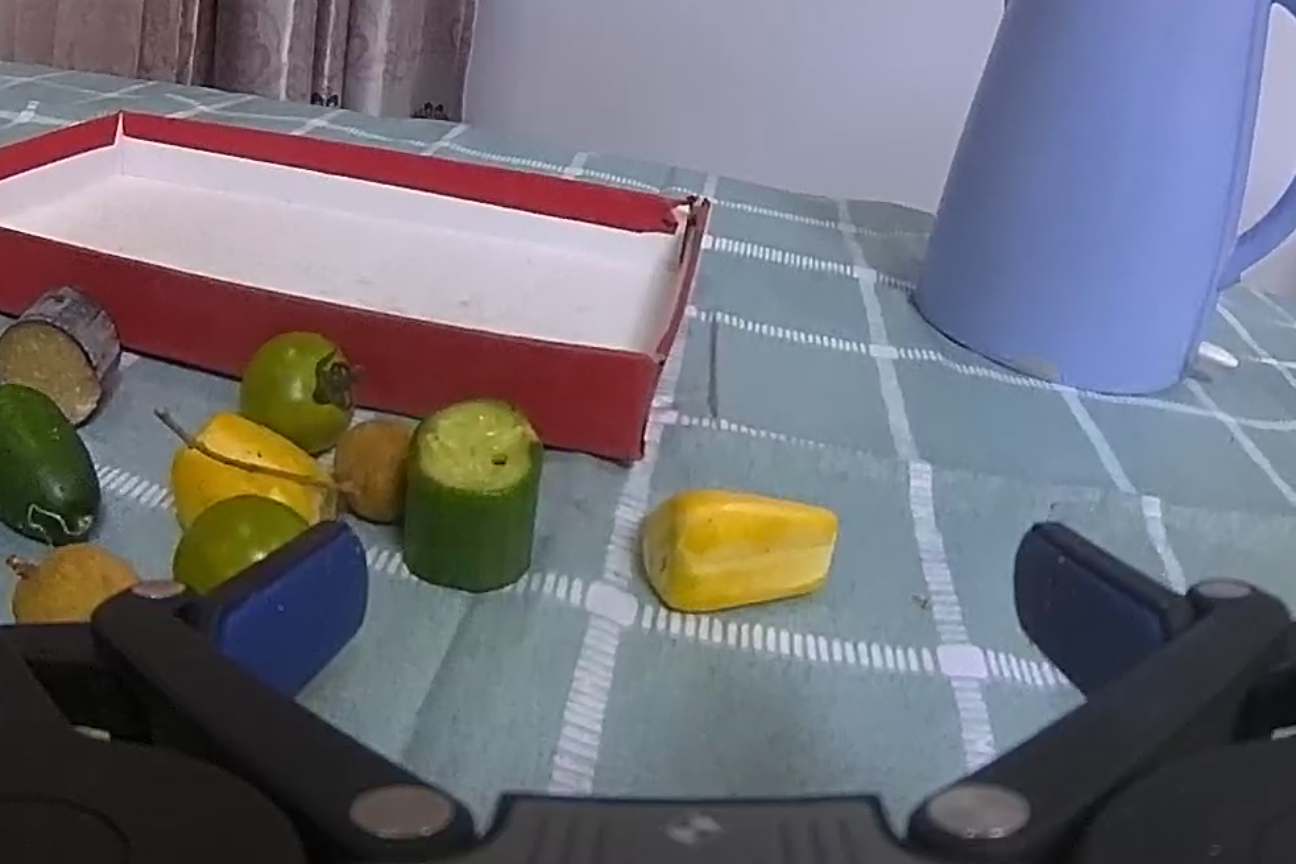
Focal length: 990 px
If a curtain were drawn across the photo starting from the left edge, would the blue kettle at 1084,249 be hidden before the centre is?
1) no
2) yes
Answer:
1
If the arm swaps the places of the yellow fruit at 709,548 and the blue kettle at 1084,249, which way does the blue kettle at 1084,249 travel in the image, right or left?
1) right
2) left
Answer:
2
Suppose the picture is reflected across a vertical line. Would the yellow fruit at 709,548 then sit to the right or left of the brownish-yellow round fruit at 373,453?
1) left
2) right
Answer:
1
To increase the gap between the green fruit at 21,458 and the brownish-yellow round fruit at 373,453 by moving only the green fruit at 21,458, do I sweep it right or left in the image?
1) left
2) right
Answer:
1
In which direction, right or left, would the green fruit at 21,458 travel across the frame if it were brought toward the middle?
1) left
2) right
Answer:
2
